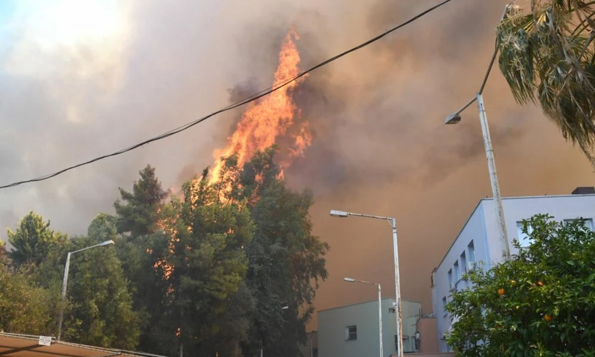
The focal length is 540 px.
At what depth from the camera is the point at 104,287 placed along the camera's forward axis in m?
33.2

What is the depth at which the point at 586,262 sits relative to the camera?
938 cm

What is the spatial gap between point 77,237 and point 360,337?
104 feet

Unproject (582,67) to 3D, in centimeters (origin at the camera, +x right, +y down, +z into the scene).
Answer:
(513, -200, 970)

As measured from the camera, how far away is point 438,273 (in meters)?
44.9

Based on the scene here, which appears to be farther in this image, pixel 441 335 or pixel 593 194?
pixel 441 335

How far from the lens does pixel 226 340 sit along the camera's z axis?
42.8m

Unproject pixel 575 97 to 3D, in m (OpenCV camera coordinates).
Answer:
(4.87, -1.41, 9.46)

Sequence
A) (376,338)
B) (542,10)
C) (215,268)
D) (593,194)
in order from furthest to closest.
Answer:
1. (376,338)
2. (215,268)
3. (593,194)
4. (542,10)

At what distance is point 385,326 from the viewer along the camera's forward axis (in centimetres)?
5647

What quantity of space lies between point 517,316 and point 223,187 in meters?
51.9

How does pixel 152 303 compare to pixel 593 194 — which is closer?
pixel 593 194

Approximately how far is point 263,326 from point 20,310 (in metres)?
27.5

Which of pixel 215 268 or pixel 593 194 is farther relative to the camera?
pixel 215 268

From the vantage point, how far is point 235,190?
197ft

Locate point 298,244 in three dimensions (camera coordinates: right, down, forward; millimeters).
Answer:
(163, 7273, 59094)

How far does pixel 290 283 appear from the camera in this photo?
190ft

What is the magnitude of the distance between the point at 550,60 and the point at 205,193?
38702 millimetres

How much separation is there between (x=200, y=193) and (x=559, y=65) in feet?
127

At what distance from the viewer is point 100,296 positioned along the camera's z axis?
3247cm

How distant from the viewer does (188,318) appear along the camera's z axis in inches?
1597

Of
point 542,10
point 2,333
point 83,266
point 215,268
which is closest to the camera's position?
point 542,10

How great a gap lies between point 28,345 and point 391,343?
151ft
